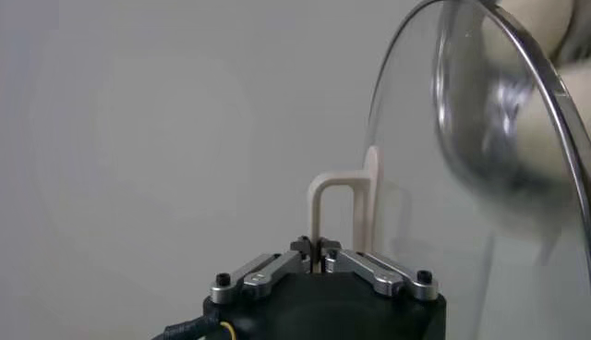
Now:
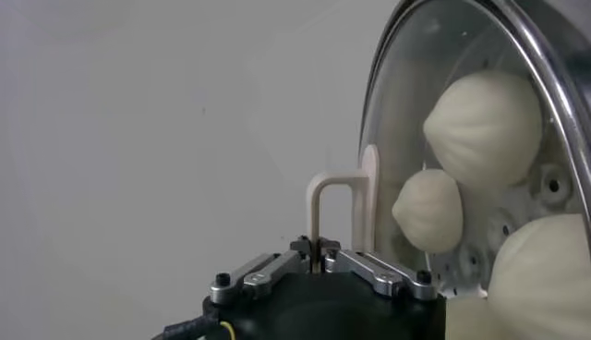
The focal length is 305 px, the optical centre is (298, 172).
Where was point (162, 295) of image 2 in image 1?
[208, 178]
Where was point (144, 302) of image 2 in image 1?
[191, 184]
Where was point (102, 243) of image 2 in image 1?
[156, 121]
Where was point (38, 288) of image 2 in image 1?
[95, 160]
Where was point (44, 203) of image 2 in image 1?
[106, 76]
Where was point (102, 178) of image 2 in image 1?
[162, 55]
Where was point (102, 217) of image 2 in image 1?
[158, 95]
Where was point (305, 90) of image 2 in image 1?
out of view
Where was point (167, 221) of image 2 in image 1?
[221, 104]
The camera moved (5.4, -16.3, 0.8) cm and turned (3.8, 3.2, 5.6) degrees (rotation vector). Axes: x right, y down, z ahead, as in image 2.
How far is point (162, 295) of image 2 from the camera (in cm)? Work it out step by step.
Same point in image 1: (208, 178)
Lens distortion: small
Without the rotation = (208, 178) rotated by (-3.8, -3.2, -5.6) degrees = (191, 208)
Parallax in y = 208 − 295 = -87 px
Pixels from centre = 208 − 172 = 36 px
Depth = (focal length × move down − pixels from centre × move ahead) / parallax = (305 × (-16.3) − 36 × 0.8) / (-87) = (-4971.5 − 28.8) / (-87) = -5000.3 / (-87) = 57.5 cm
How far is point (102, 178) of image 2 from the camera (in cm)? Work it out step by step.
Same point in image 1: (162, 55)
Lens distortion: small
Without the rotation = (162, 55) rotated by (-3.8, -3.2, -5.6) degrees = (134, 89)
Parallax in y = 89 − 178 = -89 px
Pixels from centre = 89 − 172 = -83 px
Depth = (focal length × move down − pixels from centre × move ahead) / parallax = (305 × (-16.3) − (-83) × 0.8) / (-89) = (-4971.5 − (-66.4)) / (-89) = -4905.1 / (-89) = 55.1 cm
